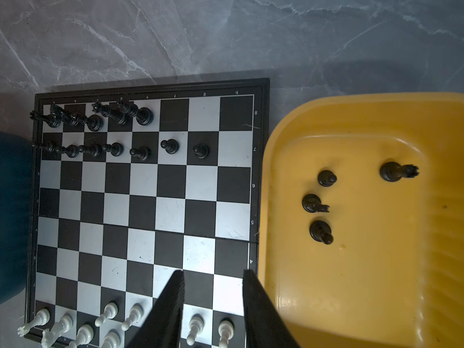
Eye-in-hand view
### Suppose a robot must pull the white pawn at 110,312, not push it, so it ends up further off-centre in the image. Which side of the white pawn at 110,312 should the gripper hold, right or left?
left

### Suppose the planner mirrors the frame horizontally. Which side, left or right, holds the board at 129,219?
right

